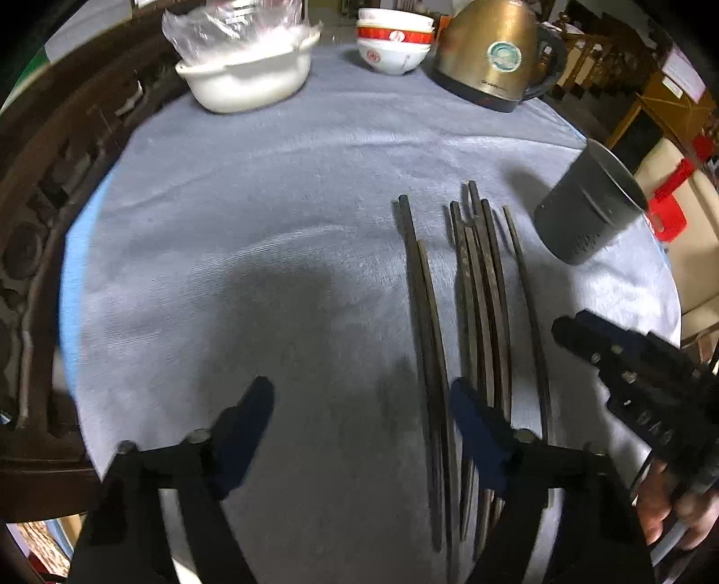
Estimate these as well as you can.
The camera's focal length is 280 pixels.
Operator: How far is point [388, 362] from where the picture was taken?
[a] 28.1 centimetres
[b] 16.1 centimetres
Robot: [b] 16.1 centimetres
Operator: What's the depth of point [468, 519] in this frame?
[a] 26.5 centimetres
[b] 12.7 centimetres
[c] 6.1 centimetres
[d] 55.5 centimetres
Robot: [b] 12.7 centimetres
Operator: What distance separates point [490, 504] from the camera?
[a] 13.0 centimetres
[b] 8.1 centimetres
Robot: [a] 13.0 centimetres
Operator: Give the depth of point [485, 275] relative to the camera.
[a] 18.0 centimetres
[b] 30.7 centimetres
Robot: [a] 18.0 centimetres
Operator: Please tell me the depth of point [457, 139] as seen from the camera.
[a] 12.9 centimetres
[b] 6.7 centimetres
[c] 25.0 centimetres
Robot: [c] 25.0 centimetres
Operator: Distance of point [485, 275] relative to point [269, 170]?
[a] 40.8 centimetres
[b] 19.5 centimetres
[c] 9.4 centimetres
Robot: [b] 19.5 centimetres
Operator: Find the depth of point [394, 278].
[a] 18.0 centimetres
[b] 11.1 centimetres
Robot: [a] 18.0 centimetres
